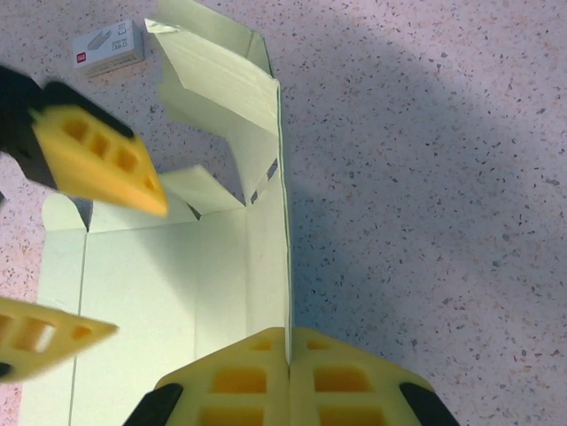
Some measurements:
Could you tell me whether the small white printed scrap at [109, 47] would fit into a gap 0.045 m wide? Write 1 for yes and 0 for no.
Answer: 1
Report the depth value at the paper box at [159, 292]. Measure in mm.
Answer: 240 mm
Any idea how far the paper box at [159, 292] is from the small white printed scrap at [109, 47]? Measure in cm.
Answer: 20.3 cm
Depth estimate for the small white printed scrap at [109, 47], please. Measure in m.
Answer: 0.281 m
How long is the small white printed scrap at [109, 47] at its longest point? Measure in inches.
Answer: 2.4 in
